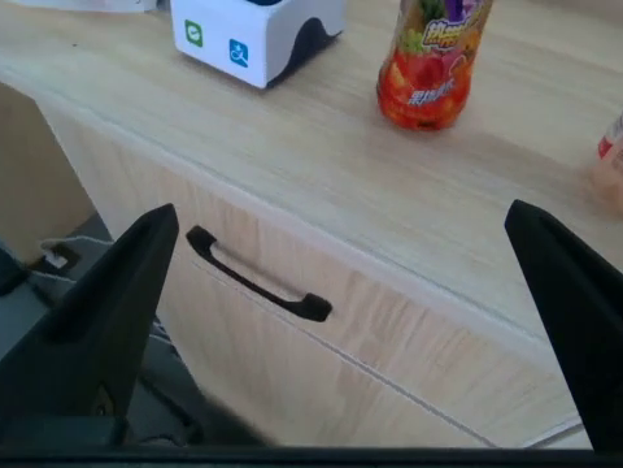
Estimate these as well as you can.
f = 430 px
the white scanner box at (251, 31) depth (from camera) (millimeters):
298
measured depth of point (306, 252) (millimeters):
271
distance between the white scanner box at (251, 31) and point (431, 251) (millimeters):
195
